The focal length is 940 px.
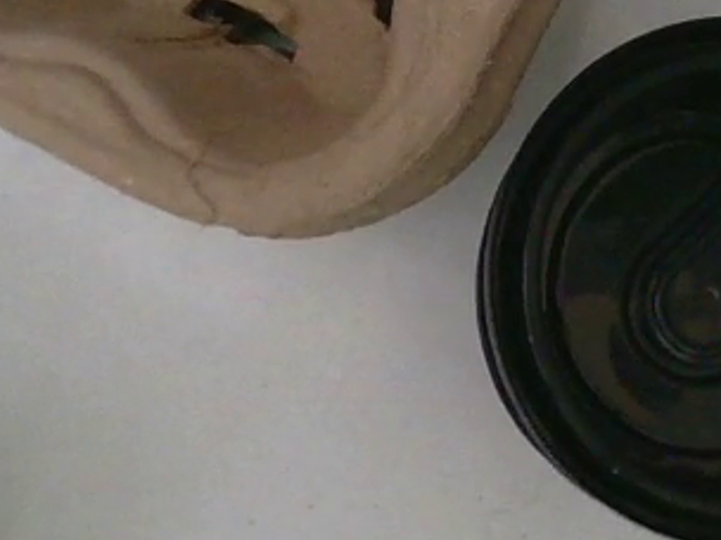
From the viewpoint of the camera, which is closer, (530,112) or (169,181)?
(169,181)

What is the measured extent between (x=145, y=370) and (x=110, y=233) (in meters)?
0.034

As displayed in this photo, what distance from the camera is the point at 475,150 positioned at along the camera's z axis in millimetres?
150

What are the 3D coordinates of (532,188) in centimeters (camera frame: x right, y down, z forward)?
(2.8, -1.3, 14.9)

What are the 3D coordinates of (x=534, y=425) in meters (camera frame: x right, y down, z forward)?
(0.028, 0.025, 0.146)

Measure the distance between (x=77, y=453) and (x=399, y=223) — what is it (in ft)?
0.326

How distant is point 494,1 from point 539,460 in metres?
0.124

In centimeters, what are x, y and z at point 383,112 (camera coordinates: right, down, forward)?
(0.4, -2.2, 13.3)

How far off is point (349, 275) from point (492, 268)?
7.7cm

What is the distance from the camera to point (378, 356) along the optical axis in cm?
22.2

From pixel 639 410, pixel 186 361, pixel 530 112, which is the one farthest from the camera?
pixel 186 361

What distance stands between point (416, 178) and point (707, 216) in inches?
2.43

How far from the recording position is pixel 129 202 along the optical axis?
0.233 meters

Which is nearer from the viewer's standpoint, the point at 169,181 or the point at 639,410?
the point at 169,181

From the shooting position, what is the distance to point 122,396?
0.237 meters

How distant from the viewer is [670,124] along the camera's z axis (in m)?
0.160

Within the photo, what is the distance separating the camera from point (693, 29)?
0.152 m

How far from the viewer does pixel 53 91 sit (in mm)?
145

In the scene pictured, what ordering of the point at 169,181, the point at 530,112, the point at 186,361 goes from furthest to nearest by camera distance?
the point at 186,361 > the point at 530,112 > the point at 169,181

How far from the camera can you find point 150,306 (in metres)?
0.234

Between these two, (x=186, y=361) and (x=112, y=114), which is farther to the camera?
(x=186, y=361)

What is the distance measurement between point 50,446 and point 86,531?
0.023m

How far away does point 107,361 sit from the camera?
0.777 feet
